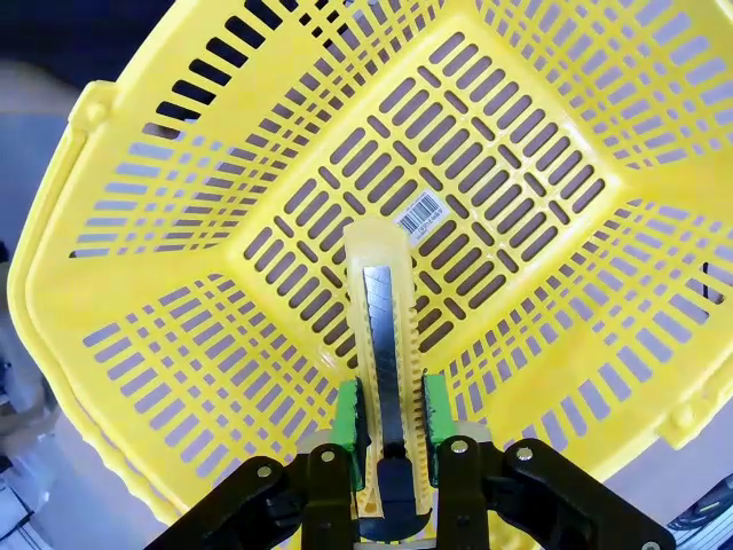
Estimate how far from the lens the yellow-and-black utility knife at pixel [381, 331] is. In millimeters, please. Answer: 132
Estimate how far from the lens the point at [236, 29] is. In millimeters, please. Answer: 154
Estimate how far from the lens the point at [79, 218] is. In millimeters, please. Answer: 170
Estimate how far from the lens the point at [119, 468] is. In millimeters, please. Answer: 171
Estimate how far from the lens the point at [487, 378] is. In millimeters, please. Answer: 248
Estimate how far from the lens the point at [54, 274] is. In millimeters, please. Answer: 179
